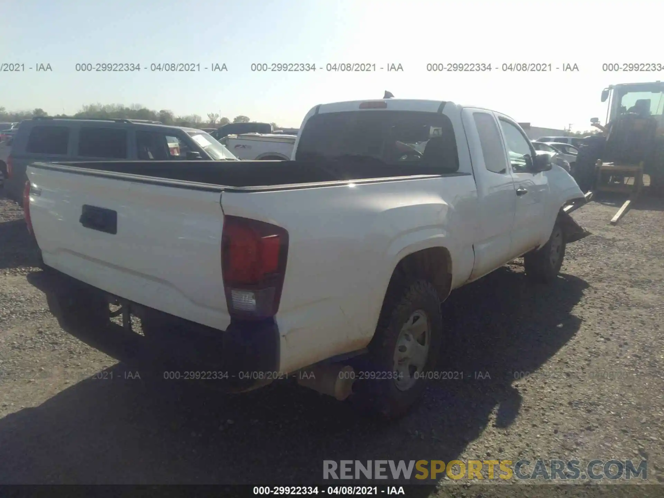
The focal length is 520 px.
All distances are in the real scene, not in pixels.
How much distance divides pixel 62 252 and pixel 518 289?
15.7 feet

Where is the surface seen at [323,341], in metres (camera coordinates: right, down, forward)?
(-0.04, 0.46, 2.58)

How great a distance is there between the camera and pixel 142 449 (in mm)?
2984

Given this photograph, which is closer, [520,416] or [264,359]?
[264,359]

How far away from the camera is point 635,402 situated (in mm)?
3629

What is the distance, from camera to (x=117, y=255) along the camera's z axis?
277cm

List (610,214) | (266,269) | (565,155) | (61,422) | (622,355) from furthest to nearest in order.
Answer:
(565,155)
(610,214)
(622,355)
(61,422)
(266,269)

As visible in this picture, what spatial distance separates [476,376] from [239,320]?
92.2 inches

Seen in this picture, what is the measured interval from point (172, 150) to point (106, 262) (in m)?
6.09

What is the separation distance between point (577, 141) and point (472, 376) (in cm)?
2284

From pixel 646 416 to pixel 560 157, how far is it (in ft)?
53.0

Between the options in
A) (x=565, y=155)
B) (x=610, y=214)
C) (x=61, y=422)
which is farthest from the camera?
(x=565, y=155)

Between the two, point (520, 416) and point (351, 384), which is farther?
point (520, 416)

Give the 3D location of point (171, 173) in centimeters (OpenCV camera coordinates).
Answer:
(-125, -59, 407)

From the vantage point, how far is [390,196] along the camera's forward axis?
9.79 feet

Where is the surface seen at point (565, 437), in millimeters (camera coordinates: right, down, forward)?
(1424, 1154, 3203)

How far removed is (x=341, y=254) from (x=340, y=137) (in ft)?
7.83

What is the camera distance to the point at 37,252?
3383 mm

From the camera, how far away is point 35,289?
5.46 m

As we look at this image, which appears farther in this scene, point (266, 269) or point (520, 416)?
point (520, 416)

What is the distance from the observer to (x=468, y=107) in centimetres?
433

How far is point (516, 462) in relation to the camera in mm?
2982

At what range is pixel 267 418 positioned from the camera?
3.33 meters
